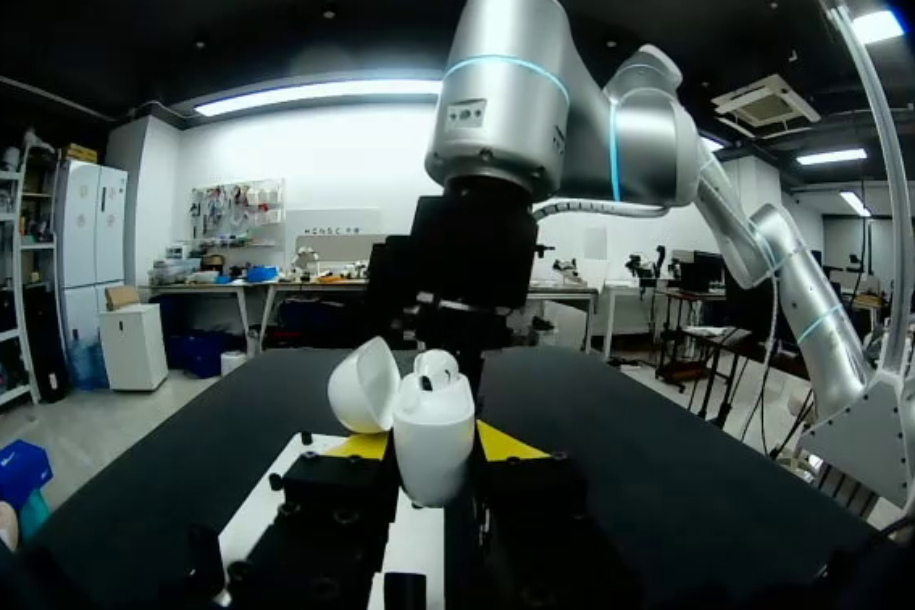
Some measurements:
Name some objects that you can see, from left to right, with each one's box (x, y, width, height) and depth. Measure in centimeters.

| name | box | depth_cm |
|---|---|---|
| white pegboard | [189, 179, 97, 71] | 289.1 |
| blue plastic box | [247, 266, 31, 16] | 258.6 |

